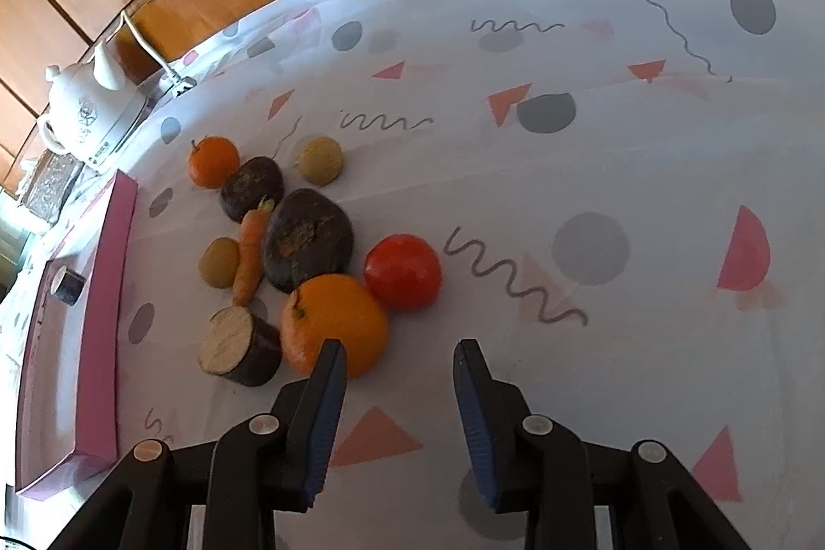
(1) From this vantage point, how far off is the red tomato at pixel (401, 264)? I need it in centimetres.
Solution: Maybe 14.3 cm.
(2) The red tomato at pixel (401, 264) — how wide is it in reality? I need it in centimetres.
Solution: roughly 2.9 cm
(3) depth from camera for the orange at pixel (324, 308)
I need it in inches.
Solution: I'd estimate 5.1 in.
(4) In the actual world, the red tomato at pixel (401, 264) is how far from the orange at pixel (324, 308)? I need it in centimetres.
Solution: About 3.2 cm apart.
